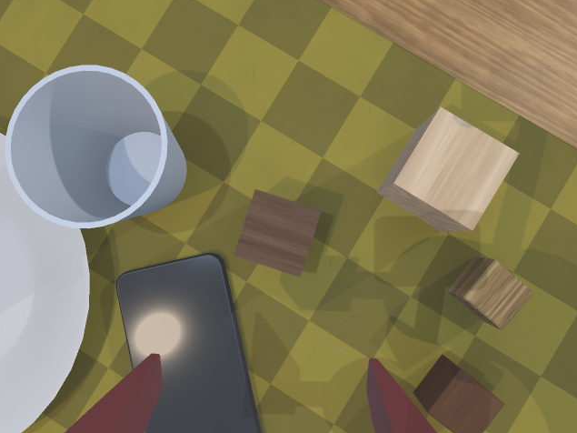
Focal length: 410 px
1. Work out how far pixel 534,18 is from the camera's viewpoint. Round it.
96 centimetres
2. Give me the depth of the phone at 190,346. Round it.
27 centimetres
3. What's the range from the camera to the cup at 92,149? Round it.
27 centimetres
4. Say whether the cube at 457,398 is located less than 30 centimetres from the camera that shot this. Answer yes or no.
yes
5. Between the block at 277,233 and pixel 132,221, what's closest to the camera?
the block at 277,233
6. dist the block at 277,233 to the cup at 92,149? Round it.
14 centimetres
